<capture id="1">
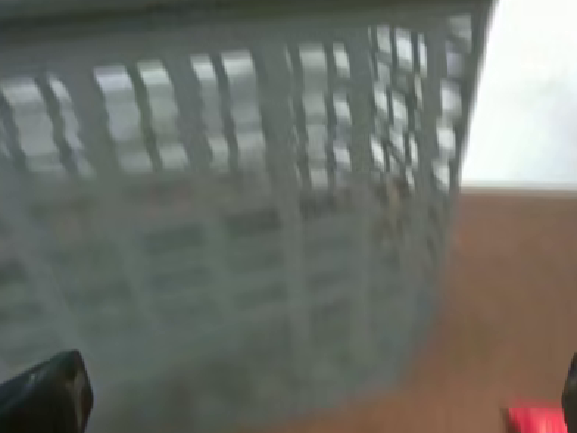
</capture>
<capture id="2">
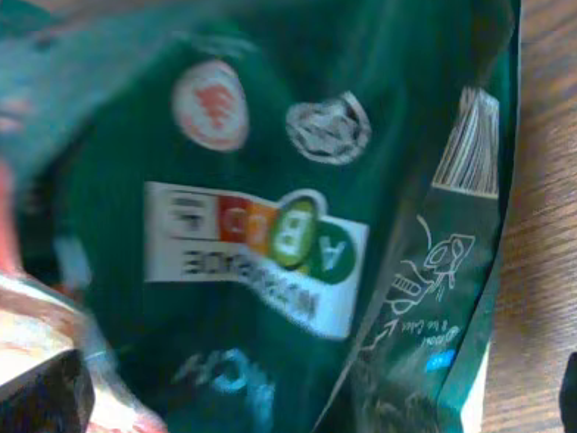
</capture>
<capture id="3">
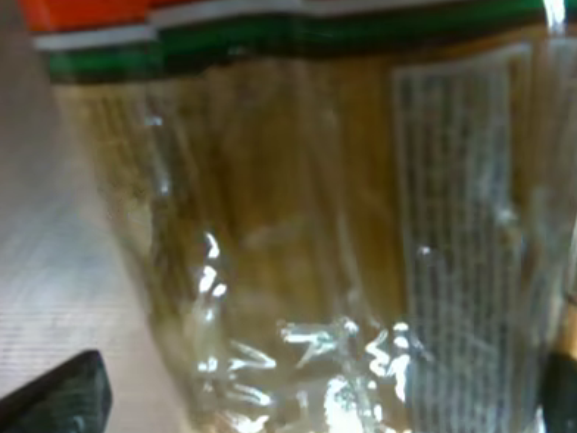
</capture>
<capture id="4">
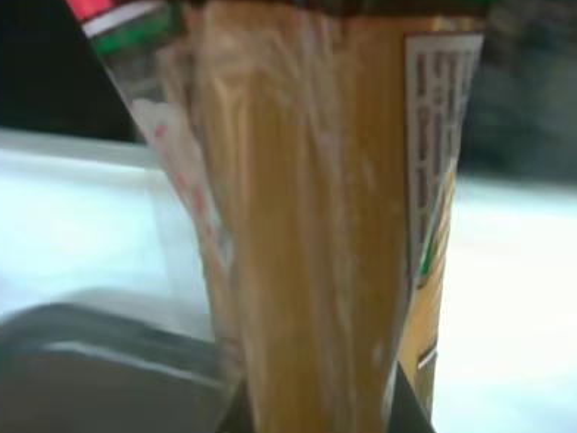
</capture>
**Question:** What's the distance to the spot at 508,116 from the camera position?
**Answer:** 42.6 cm

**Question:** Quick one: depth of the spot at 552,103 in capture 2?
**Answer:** 12.7 cm

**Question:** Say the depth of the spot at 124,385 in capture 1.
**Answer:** 25.7 cm

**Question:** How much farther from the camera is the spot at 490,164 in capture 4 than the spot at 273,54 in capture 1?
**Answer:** 27.9 cm

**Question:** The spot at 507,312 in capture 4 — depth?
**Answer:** 48.1 cm

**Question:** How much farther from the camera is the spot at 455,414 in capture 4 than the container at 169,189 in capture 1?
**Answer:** 40.7 cm

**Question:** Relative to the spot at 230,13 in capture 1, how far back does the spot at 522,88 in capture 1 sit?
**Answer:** 36.6 cm

